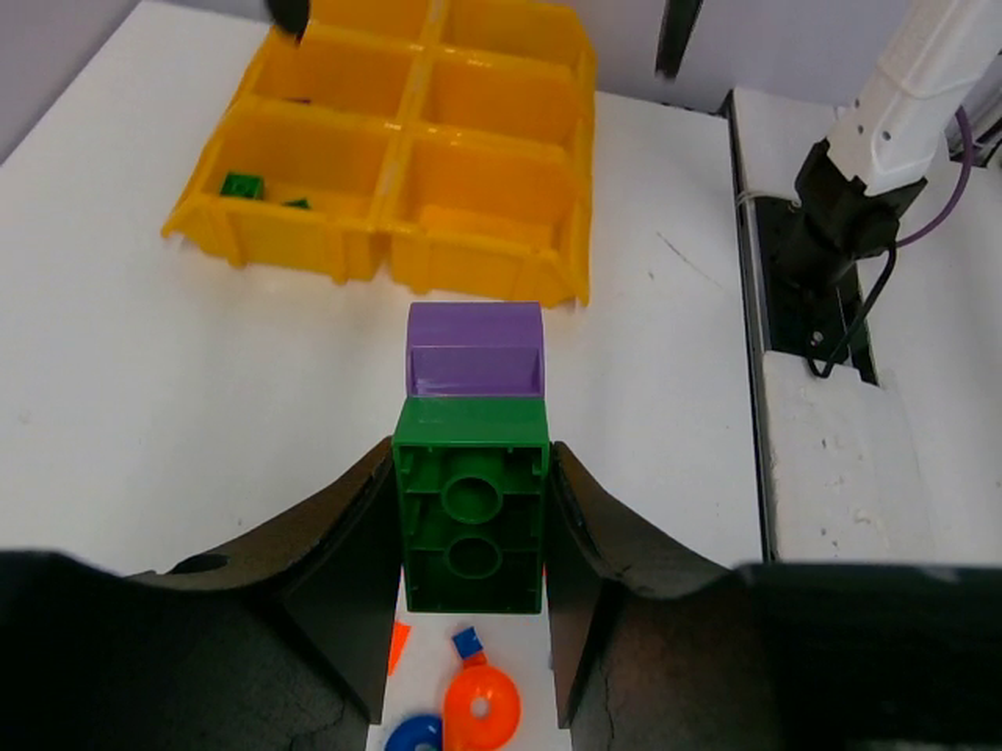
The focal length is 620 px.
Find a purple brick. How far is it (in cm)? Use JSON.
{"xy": [467, 348], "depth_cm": 14.0}
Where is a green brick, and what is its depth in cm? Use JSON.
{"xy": [472, 457], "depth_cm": 12.7}
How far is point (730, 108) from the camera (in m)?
0.740
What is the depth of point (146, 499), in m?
0.418
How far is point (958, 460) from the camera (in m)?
0.539
